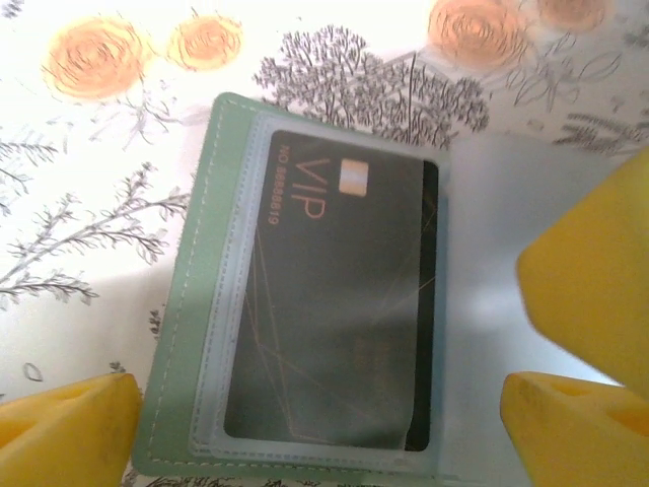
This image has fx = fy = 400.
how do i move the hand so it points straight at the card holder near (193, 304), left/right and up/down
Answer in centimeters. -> 4 cm to the left; 1 cm up
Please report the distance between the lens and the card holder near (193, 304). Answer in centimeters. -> ~10 cm
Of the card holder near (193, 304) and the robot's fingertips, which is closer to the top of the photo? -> the card holder near (193, 304)
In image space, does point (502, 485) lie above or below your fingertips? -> below
